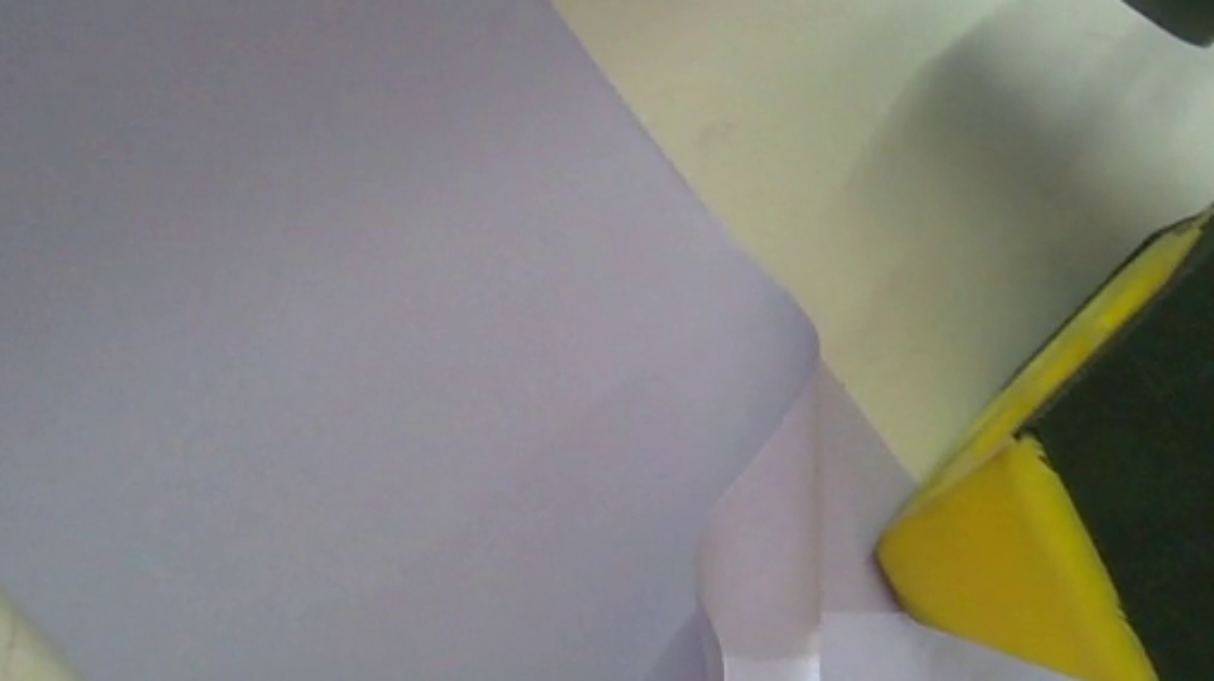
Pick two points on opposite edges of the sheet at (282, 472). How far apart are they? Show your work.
Physical span ~ 9.9 cm
Endpoints: (60, 652), (667, 163)
Span in pixels = sqrt((667 - 60)**2 + (652 - 163)**2) = 779 px
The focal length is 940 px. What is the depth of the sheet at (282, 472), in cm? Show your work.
Depth = focal length * physical span / span in pixels = 940 * 9.9 / 779 = 11.9 cm
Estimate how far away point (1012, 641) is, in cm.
12.3
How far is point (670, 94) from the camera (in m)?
0.145
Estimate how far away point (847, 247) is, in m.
0.153
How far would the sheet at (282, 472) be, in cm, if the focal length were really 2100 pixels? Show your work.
Depth = focal length * physical span / span in pixels = 2100 * 9.9 / 779 = 26.7 cm
